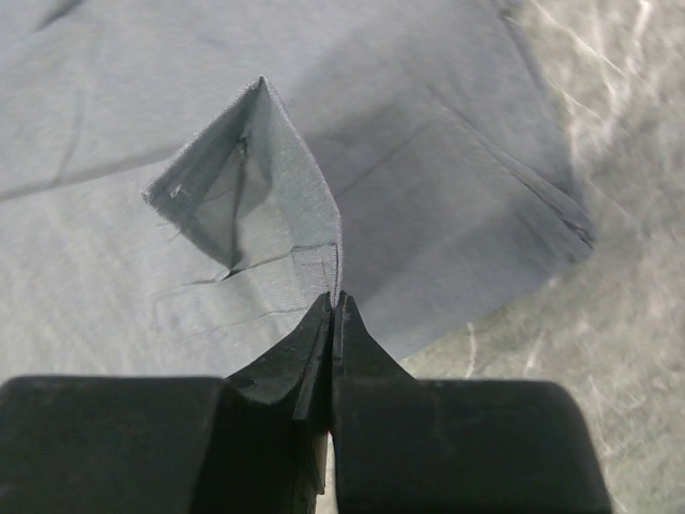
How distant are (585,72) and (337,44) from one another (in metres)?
0.12

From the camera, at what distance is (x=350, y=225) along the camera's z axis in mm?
220

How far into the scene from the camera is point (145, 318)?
23.3cm

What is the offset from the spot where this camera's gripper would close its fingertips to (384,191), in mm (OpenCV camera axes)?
(23, -51, 68)

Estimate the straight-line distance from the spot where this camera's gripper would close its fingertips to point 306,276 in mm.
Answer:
71

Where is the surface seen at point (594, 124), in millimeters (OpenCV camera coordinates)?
(120, -64, 206)

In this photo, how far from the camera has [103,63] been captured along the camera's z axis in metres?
0.23

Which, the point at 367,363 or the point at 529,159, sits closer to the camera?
the point at 367,363

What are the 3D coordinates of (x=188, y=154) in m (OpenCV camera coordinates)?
(-0.071, -0.044, 0.183)

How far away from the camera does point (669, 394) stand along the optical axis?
0.701 ft

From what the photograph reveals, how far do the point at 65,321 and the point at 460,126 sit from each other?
0.792 ft

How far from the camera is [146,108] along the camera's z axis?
224 millimetres

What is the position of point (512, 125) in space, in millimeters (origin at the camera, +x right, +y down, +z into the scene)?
(80, -64, 209)

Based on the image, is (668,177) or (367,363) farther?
(668,177)

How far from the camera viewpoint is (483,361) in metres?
0.22

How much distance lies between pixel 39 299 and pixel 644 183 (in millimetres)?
329

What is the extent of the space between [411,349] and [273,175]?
0.378 ft

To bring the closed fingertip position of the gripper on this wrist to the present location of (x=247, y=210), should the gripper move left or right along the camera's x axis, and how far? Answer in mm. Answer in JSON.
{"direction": "left", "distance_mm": 49}

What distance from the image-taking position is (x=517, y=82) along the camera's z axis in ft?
0.68

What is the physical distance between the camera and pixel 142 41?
0.22 metres

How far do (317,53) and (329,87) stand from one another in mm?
18

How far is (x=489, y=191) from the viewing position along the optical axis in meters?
0.21

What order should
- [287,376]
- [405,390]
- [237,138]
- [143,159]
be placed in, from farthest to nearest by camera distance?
[143,159], [237,138], [287,376], [405,390]

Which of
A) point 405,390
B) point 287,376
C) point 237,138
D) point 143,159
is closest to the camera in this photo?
point 405,390

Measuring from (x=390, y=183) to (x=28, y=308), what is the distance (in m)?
0.21

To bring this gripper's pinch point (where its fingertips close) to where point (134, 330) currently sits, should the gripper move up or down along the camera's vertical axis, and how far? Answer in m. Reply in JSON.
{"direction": "down", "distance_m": 0.024}
